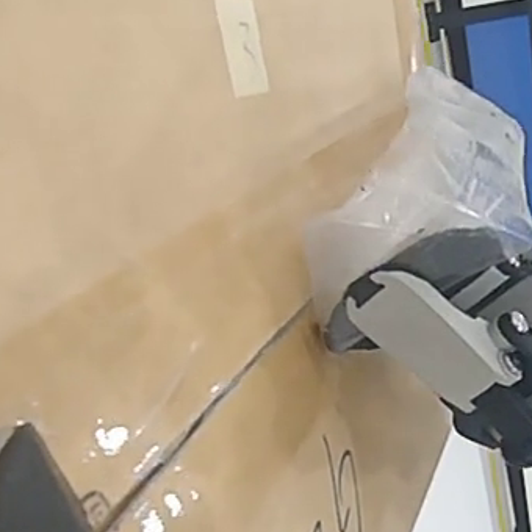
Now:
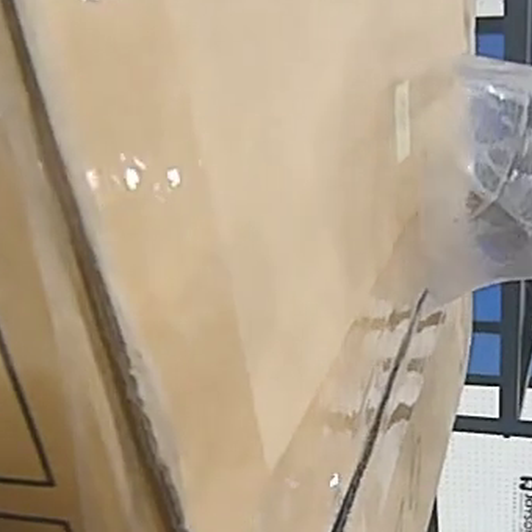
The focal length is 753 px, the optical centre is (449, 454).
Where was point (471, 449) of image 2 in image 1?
out of view
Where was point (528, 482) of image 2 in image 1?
out of view
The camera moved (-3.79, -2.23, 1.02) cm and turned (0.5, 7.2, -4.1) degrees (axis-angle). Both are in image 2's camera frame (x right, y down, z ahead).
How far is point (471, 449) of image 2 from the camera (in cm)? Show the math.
Match in image 1: out of view, so can't triangulate
Depth ~ 352.9 cm
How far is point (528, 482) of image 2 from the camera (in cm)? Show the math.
Match in image 1: out of view, so can't triangulate
Depth ~ 356.9 cm
